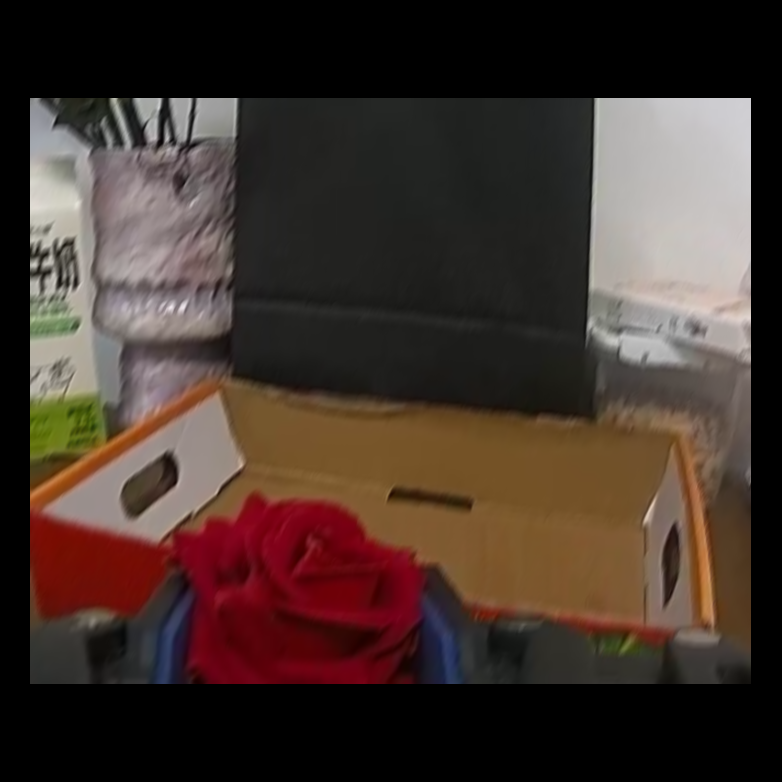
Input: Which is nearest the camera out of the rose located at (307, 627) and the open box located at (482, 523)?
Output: The rose.
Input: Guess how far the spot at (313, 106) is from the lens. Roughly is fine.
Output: 21 inches.
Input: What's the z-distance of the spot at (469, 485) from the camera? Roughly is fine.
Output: 22 inches.
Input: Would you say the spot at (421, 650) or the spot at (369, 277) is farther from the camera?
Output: The spot at (369, 277).
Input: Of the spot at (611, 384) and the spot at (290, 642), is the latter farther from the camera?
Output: No.
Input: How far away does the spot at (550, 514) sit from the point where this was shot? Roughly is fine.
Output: 21 inches.
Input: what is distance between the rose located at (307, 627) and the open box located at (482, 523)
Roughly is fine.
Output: 17 inches.
